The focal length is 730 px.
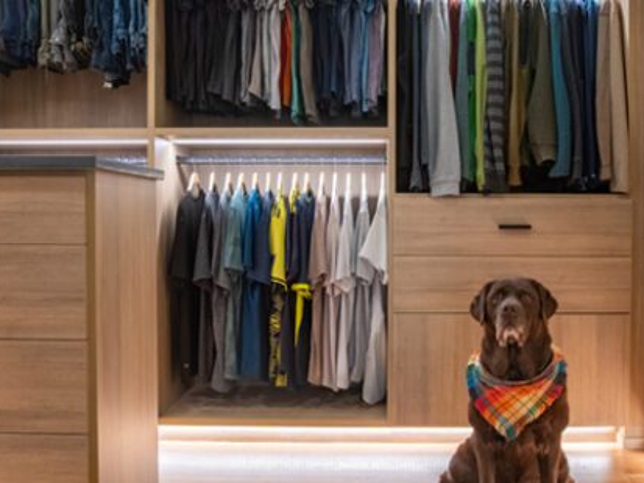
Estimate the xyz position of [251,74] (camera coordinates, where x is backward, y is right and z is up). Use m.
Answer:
(-3.31, -0.31, 0.75)

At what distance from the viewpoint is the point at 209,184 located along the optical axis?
3.64 m

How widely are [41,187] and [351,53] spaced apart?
1.84 meters

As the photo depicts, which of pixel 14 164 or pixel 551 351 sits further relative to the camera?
pixel 551 351

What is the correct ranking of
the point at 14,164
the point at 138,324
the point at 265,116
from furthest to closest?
the point at 265,116 → the point at 138,324 → the point at 14,164

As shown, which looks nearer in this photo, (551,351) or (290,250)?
(551,351)

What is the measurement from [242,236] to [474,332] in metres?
1.08

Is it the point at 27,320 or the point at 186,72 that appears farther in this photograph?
the point at 186,72

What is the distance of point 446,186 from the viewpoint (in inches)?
119

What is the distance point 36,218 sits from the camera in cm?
175

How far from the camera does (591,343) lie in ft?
9.93

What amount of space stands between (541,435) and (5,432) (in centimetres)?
141

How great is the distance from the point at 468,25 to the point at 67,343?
2.17 m

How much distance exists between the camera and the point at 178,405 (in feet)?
10.9

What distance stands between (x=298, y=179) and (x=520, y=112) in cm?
114

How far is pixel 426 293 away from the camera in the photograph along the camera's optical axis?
3061 mm

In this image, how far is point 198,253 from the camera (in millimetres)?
3248

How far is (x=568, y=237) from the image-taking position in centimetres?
302

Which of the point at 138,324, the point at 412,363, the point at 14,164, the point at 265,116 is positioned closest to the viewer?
the point at 14,164

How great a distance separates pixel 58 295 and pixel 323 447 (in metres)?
1.68

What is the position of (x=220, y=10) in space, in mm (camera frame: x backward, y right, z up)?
(-3376, -462, 1058)

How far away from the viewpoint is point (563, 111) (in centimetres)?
305

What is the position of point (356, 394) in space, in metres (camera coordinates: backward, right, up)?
(-3.47, 0.16, -0.73)
